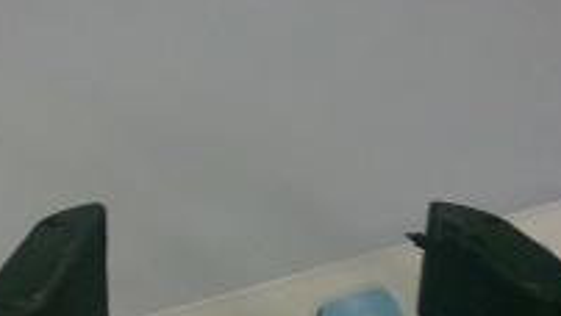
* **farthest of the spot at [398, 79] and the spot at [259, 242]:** spot at [398, 79]
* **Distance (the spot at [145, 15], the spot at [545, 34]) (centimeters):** 15.2
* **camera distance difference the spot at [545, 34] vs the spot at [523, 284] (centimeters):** 16.7
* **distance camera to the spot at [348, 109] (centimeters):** 21.5
